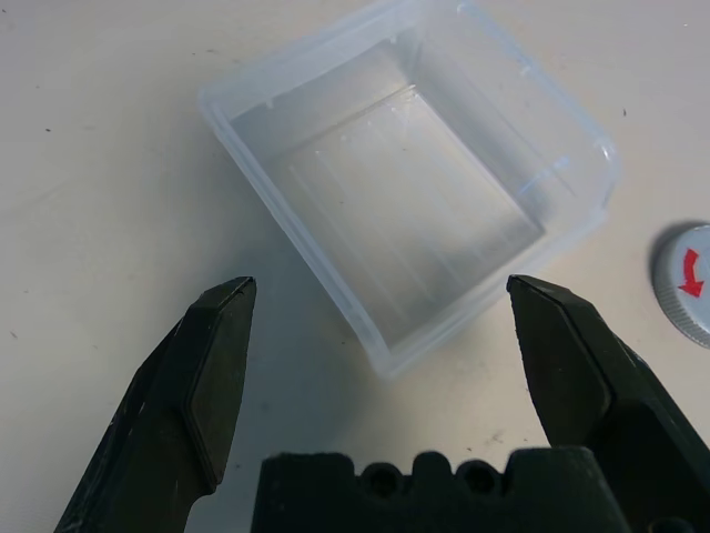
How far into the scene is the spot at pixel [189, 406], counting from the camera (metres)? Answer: 0.081 m.
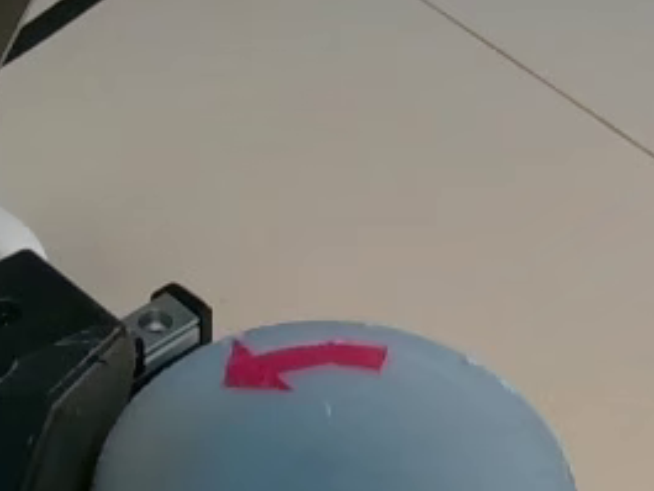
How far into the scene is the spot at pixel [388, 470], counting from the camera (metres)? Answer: 0.097 m.
